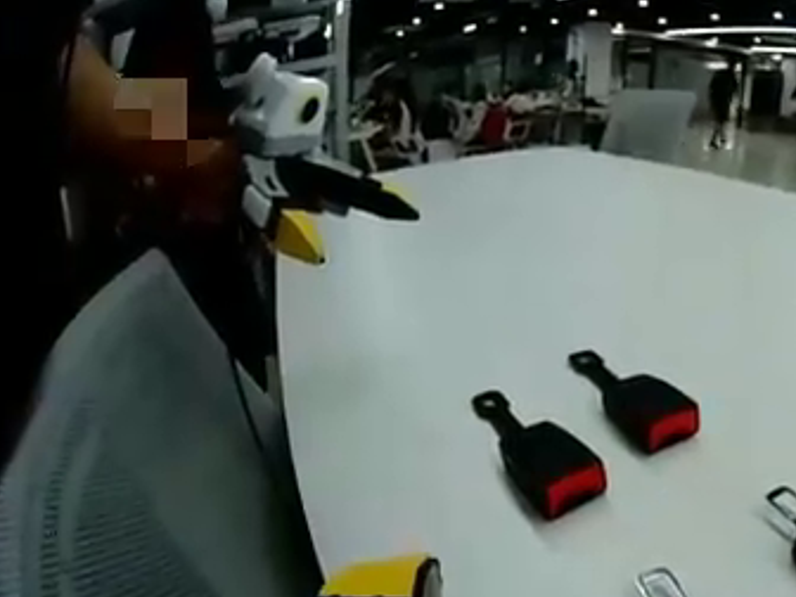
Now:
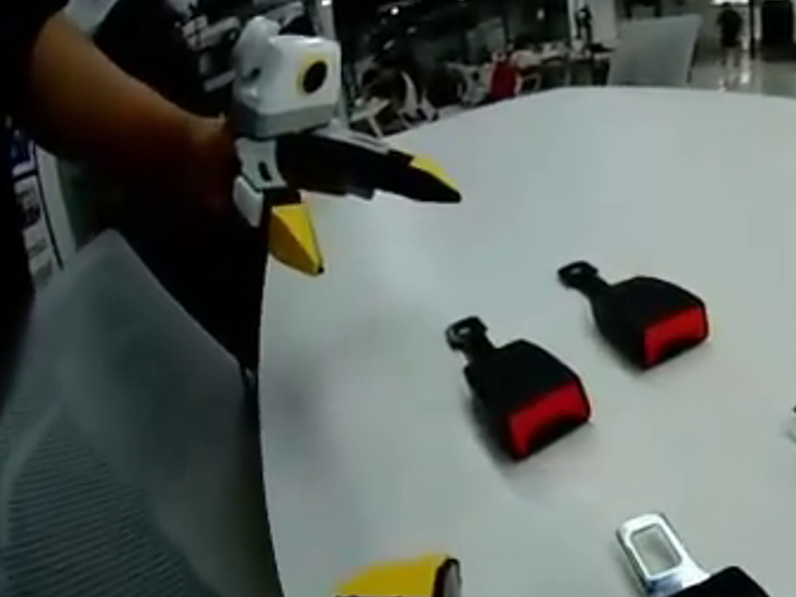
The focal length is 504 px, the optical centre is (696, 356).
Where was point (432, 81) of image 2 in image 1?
[426, 112]
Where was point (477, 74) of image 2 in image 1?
[470, 111]
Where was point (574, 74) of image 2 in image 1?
[564, 126]
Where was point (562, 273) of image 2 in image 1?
[572, 359]
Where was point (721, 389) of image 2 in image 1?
[708, 476]
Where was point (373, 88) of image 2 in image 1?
[369, 110]
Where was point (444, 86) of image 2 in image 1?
[437, 118]
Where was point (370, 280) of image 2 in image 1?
[388, 333]
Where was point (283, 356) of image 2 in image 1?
[308, 395]
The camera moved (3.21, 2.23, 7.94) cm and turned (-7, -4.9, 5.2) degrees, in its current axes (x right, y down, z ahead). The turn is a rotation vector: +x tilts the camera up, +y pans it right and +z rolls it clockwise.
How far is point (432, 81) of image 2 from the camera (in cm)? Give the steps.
Same point in image 1: (426, 112)
Lens distortion: too large to triangulate
Depth by eye ≈ 461.8 cm
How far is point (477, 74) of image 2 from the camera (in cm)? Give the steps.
Same point in image 1: (470, 111)
Lens distortion: too large to triangulate
Depth by eye ≈ 449.8 cm
